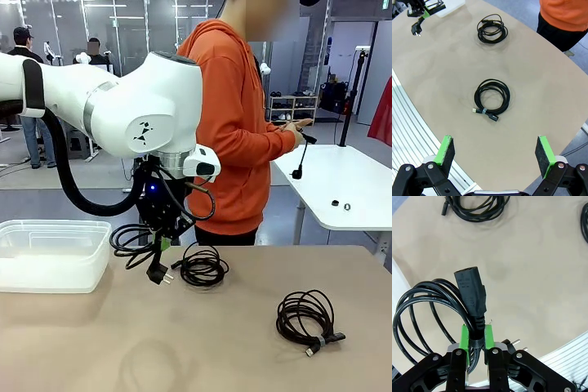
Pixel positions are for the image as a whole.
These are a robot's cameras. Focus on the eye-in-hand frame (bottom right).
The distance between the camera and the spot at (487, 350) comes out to 10.6 centimetres.
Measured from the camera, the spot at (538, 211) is 29.2 centimetres away.
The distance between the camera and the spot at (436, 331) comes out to 41.5 centimetres.
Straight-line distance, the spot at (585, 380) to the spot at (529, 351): 55.0 centimetres.
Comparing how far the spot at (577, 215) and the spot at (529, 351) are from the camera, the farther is the spot at (529, 351).
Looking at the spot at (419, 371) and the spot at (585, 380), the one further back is the spot at (585, 380).
